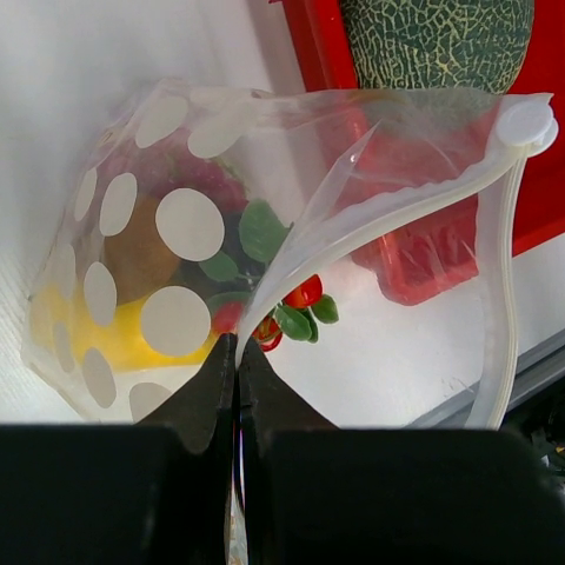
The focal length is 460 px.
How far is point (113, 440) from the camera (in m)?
0.033
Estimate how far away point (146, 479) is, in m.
0.031
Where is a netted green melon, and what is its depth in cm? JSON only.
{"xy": [411, 44], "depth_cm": 23.9}
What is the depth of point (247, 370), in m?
0.110
